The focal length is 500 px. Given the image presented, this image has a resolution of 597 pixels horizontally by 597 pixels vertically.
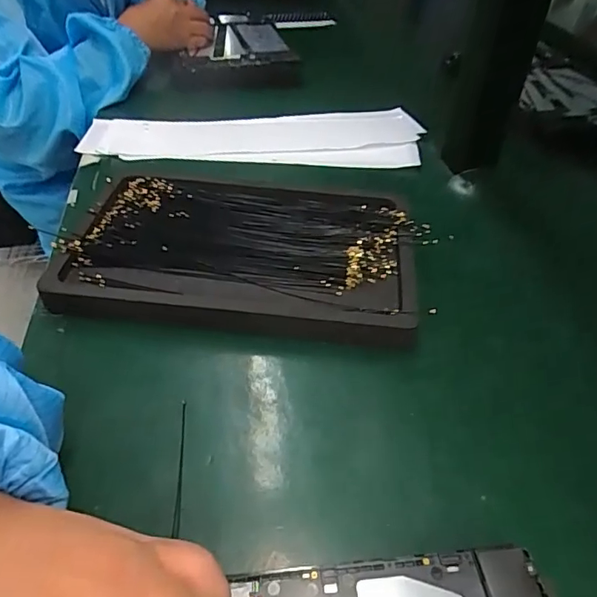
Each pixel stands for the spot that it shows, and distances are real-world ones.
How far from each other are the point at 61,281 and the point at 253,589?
0.744 ft

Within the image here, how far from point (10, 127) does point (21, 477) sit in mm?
510

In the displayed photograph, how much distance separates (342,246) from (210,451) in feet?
0.579

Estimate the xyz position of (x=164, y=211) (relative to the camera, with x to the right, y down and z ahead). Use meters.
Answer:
(-0.108, -0.070, 0.401)

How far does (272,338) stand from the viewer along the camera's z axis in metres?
0.320

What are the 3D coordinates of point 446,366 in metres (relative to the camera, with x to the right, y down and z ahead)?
(0.093, 0.043, 0.313)

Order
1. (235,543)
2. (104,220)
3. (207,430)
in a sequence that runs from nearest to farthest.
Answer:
1. (235,543)
2. (207,430)
3. (104,220)

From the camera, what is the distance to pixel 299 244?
369mm

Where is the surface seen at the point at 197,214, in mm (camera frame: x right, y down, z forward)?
(-81, -67, 399)

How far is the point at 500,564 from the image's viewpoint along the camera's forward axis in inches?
7.90

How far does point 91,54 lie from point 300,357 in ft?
1.635

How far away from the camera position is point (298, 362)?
31.2 cm

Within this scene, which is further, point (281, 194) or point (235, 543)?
point (281, 194)

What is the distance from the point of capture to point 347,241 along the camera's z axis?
371mm

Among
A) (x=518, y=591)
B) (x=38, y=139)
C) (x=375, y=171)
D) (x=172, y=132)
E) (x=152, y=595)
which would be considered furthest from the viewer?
(x=38, y=139)

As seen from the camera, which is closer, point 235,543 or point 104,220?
point 235,543

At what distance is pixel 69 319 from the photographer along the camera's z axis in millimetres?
332

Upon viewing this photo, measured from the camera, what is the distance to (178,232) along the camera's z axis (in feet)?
1.252

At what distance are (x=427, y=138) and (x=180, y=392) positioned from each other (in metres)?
0.360

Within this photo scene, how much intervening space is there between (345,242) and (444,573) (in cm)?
22.9

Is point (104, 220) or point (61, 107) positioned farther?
point (61, 107)

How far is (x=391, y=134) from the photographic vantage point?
19.96 inches

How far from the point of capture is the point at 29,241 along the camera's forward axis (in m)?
1.142
